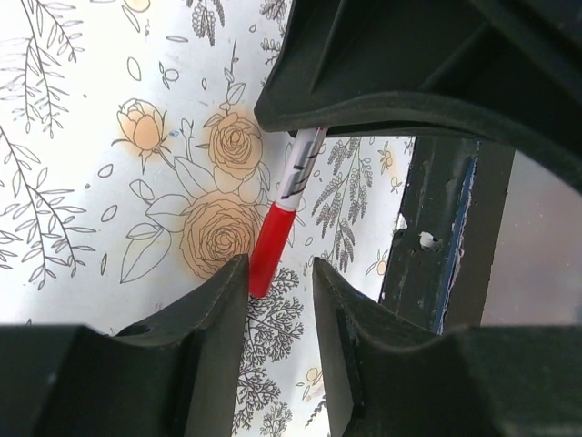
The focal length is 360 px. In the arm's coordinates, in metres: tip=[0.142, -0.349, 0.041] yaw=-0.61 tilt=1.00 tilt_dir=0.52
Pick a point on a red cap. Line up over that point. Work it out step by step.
Red cap: at (277, 223)
Going straight down, the gripper lands at: (276, 264)
Offset right in the image ≈ -0.004 m
Offset up in the image ≈ 0.018 m
Image right, in the arm's axes = (cos(yaw), sin(yaw)) = (cos(-0.61), sin(-0.61)) = (0.820, -0.573)
Image up, in the arm's axes = (-sin(yaw), cos(yaw)) = (0.573, 0.820)
Move = offset right × image right + offset up × image up = -0.004 × (0.820, -0.573) + 0.018 × (0.573, 0.820) = (0.007, 0.017) m
New position = tip + move = (0.142, -0.349) + (0.007, 0.017) = (0.149, -0.332) m
Distance to move = √(0.007² + 0.017²) = 0.018 m
Already lined up (within 0.02 m)? 0.018 < 0.02, so yes
